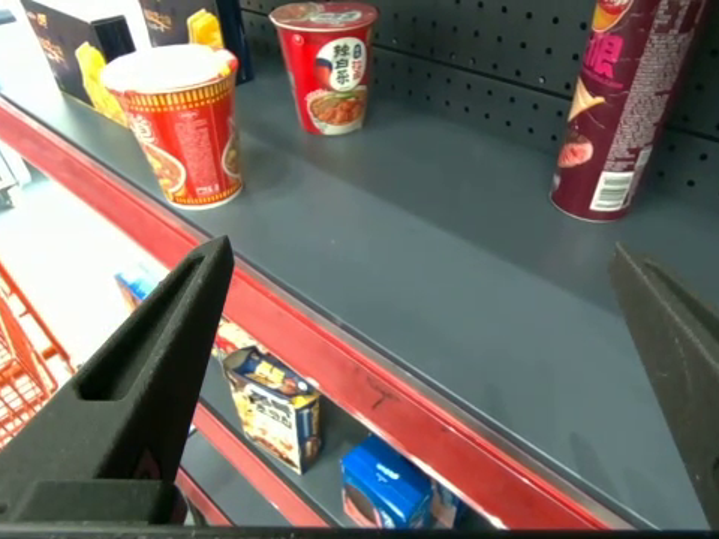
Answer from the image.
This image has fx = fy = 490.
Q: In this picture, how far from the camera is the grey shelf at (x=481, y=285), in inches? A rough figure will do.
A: 15 inches
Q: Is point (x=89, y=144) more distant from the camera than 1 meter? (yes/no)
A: no
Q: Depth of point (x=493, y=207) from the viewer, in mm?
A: 444 millimeters
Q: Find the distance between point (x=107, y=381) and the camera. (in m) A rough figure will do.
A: 0.09 meters
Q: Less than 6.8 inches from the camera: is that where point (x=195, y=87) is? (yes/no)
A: no
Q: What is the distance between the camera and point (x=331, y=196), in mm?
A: 465 millimeters
